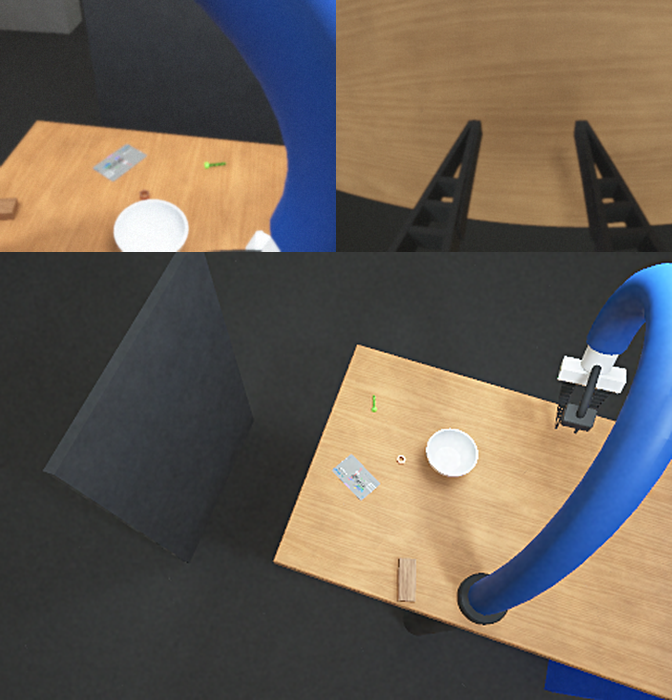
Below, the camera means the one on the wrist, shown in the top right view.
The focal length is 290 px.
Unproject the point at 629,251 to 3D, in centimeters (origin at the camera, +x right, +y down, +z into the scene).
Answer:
(43.8, 47.2, 90.9)

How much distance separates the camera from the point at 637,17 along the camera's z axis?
0.464 feet

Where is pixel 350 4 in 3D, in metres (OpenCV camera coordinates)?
(-0.123, -0.090, 0.189)

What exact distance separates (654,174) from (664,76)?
0.07m

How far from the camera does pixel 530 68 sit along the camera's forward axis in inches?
6.67

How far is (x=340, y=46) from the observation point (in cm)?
20.5

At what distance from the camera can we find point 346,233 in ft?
4.43

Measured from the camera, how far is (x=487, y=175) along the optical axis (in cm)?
20.4

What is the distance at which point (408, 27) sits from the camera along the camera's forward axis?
0.18m

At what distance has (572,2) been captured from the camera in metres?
0.15

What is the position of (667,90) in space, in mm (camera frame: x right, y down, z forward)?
(98, -18, 151)

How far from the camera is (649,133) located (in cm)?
16.3

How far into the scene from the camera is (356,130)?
0.23 m
